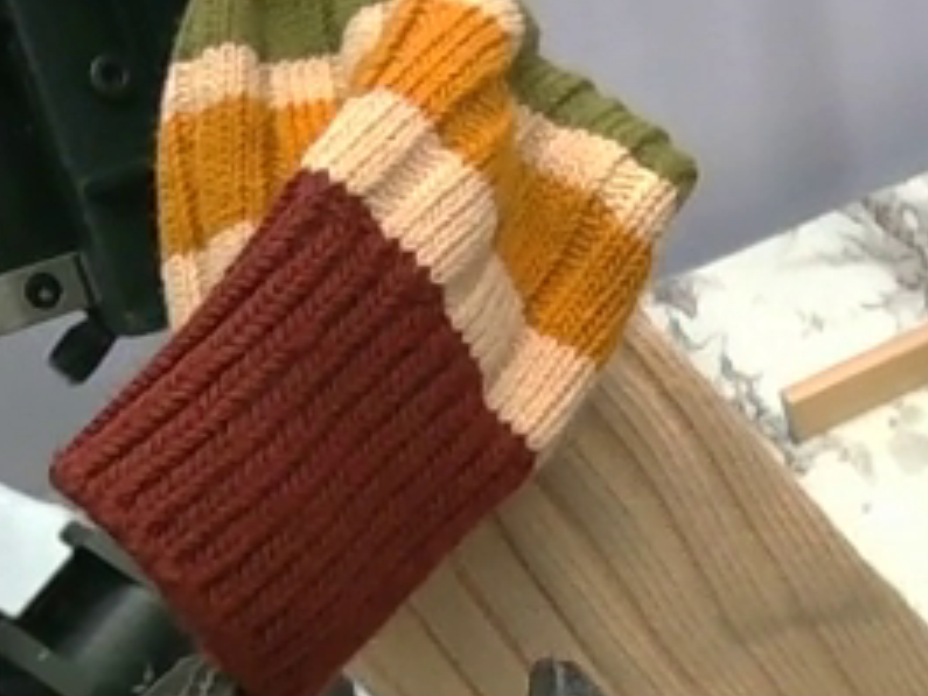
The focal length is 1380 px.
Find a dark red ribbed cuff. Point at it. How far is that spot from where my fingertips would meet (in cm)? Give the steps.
Where the fingertips would meet: pixel (383, 694), depth ≈ 14.9 cm
Dark red ribbed cuff: pixel (299, 459), depth ≈ 13.2 cm
Forward = object depth − fingertip depth = 13.2 − 14.9 = -1.7 cm
Right of the fingertips ≈ -0.7 cm
Down from the fingertips ≈ -2.5 cm
Total distance = √(forward² + right² + down²) = √((-1.7)² + (-0.7)² + (-2.5)²) = 3.1 cm
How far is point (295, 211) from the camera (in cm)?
13.2
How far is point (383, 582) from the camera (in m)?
0.14
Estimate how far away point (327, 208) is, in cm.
13.2
